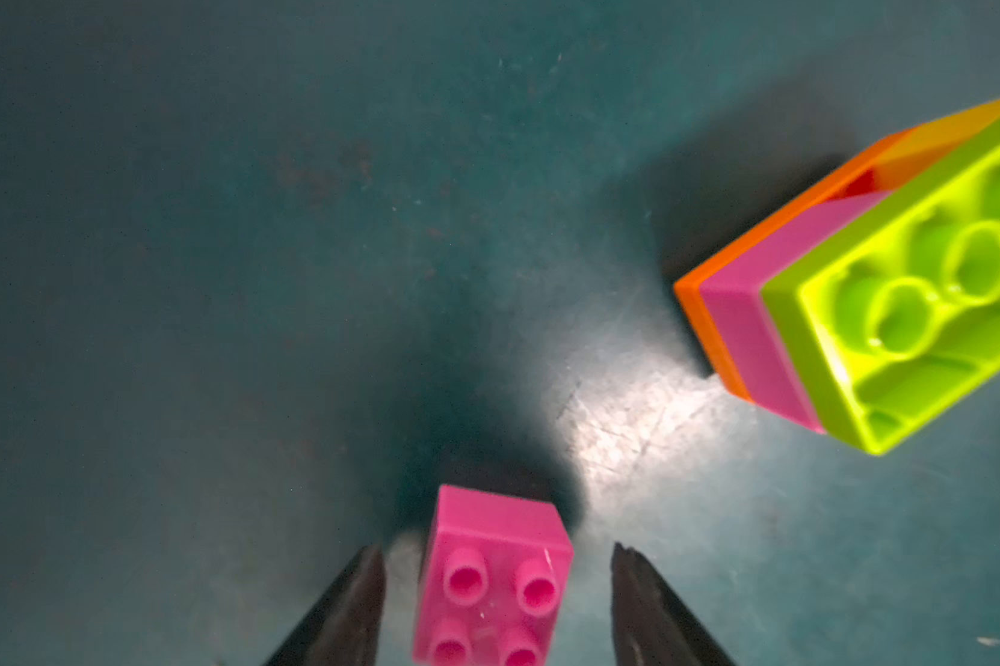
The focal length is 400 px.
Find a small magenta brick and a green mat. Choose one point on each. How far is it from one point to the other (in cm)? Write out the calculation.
Small magenta brick: pixel (493, 591), depth ≈ 8.7 cm
Green mat: pixel (180, 247), depth ≈ 8.8 cm
Gap in the image plane ≈ 9.8 cm
Depth gap = 8.8 - 8.7 = 0.1 cm
Total distance = √(gap in the image plane² + depth gap²) = √(9.8² + 0.1²) = 9.8 cm
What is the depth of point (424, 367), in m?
0.097
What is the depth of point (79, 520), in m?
0.094
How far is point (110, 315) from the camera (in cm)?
8.9
